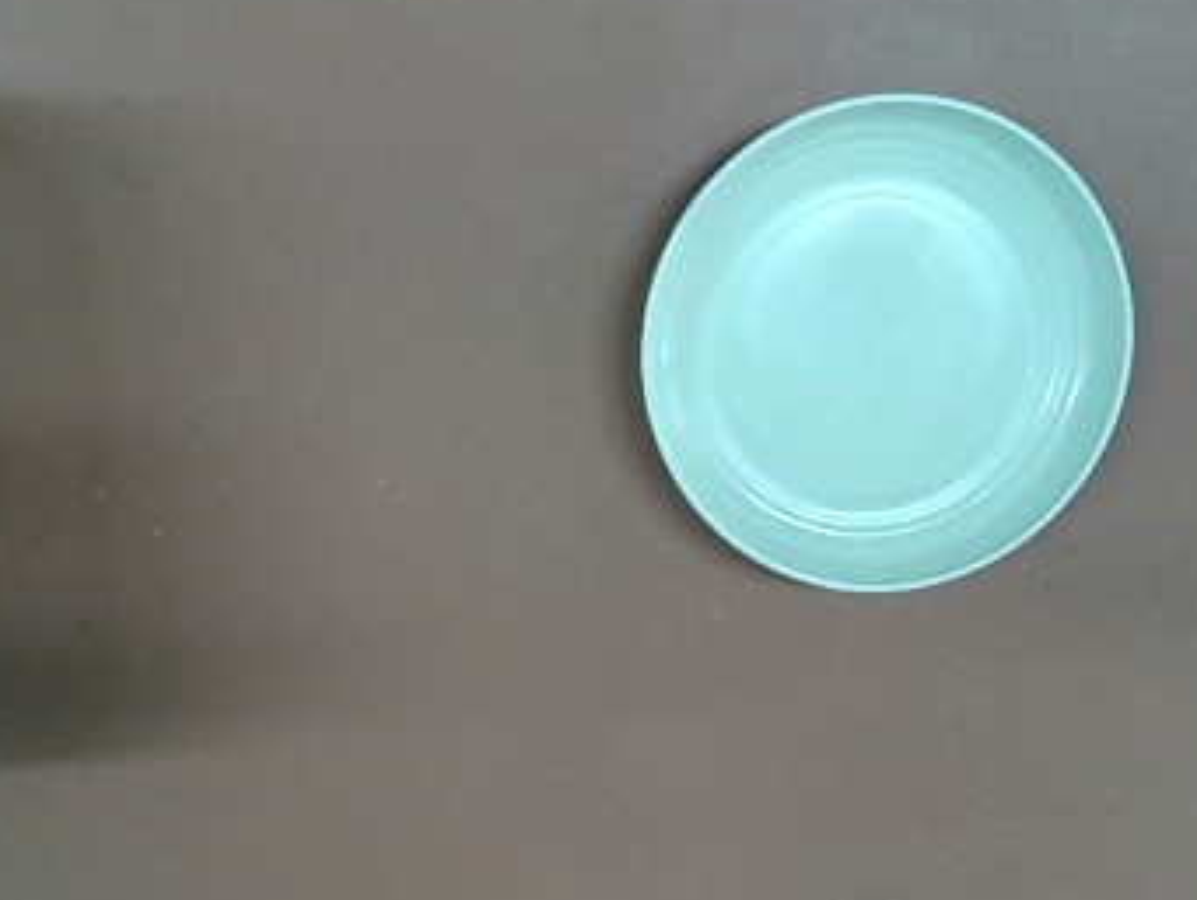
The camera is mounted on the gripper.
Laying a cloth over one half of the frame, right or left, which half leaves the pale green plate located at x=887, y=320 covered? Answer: Right.
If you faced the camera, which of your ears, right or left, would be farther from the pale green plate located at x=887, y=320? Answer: Right.
